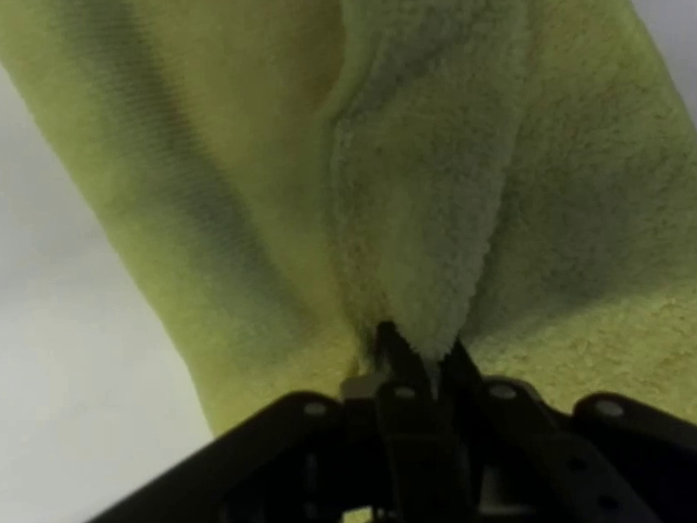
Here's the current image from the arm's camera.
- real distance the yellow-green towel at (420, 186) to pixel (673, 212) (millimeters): 64
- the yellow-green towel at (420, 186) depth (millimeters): 163
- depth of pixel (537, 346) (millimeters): 173
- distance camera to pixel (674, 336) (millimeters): 174
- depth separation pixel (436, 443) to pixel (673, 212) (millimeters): 64
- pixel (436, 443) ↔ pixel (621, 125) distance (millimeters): 100
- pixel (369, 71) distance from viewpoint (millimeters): 154
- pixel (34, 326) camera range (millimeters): 179
